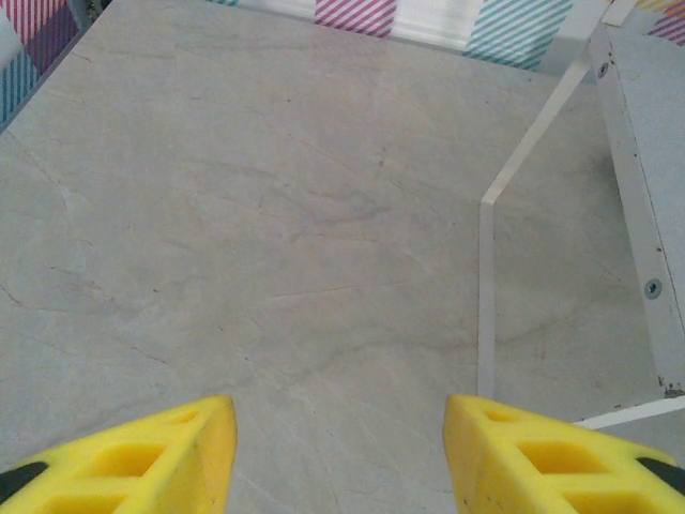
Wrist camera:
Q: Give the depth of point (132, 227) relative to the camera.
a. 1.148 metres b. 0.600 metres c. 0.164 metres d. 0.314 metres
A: d. 0.314 metres
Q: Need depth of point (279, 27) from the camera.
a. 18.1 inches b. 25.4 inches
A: a. 18.1 inches
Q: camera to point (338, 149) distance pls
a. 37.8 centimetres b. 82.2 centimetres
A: a. 37.8 centimetres
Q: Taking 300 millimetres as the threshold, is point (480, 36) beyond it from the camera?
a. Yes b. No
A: a. Yes
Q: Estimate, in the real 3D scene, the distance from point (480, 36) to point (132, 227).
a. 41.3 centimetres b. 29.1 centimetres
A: a. 41.3 centimetres
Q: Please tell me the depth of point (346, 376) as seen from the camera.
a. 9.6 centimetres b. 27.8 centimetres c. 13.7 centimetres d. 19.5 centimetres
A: b. 27.8 centimetres
